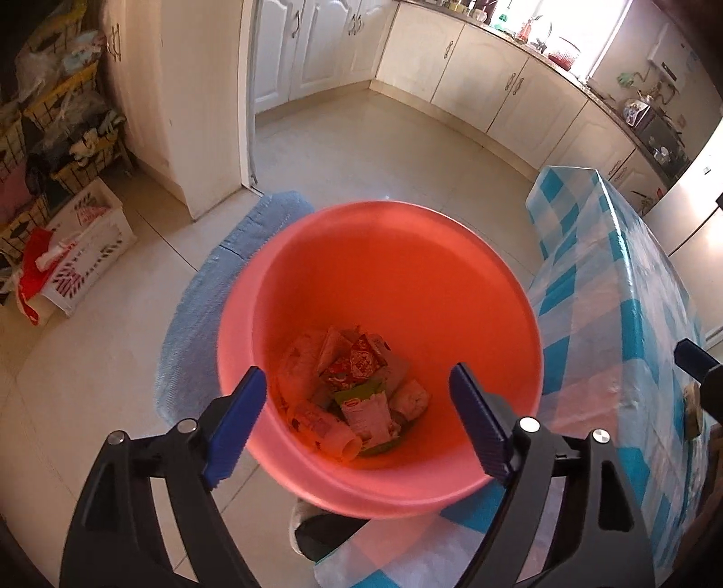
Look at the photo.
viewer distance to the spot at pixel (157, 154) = 0.578m
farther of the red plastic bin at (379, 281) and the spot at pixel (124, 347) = the spot at pixel (124, 347)
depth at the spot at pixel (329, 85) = 1.192m
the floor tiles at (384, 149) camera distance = 1.149m
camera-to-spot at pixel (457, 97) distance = 1.299m
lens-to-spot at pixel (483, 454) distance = 0.075m
